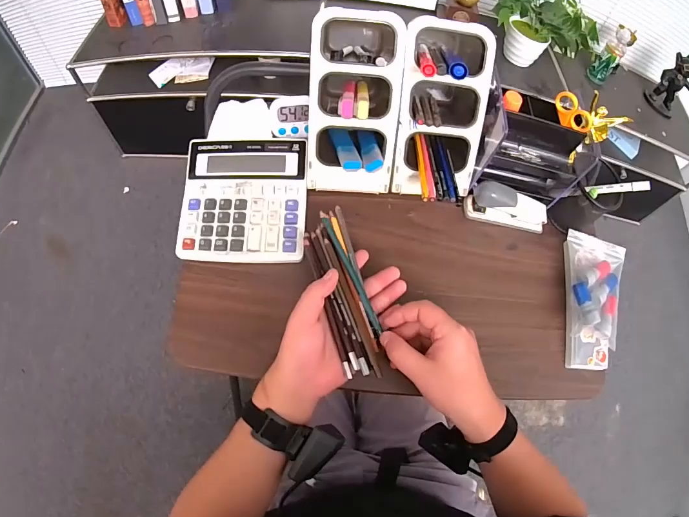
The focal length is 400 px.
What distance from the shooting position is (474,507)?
20.39 inches

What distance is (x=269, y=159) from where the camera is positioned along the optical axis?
0.498 meters

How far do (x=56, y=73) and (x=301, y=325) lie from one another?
192.2 centimetres

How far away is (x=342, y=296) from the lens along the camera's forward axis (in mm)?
431

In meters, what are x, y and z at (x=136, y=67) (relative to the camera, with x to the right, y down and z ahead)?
(-0.656, -0.632, 1.054)

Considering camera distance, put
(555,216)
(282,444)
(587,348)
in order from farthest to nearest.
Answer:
(555,216)
(587,348)
(282,444)

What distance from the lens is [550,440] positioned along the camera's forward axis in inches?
44.63

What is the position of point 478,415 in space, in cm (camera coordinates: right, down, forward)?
(13.4, 15.2, 35.4)

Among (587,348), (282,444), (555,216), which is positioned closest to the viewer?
(282,444)

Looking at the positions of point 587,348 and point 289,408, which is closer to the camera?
point 289,408

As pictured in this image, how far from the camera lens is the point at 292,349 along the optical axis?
0.390m

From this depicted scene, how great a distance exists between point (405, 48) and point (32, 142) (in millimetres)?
1820

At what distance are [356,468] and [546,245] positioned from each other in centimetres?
43.1

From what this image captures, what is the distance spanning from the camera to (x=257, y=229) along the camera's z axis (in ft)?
1.545

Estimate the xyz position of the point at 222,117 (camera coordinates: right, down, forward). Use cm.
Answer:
(-17.3, -20.5, 53.2)

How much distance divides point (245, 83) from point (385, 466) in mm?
1037

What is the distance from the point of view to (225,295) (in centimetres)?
45.8

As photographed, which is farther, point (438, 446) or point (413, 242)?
point (413, 242)

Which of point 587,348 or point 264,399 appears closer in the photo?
point 264,399

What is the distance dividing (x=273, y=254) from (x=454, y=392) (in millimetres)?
257

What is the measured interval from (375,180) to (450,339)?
21.6 cm

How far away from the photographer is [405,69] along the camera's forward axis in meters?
0.418

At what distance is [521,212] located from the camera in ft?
1.710
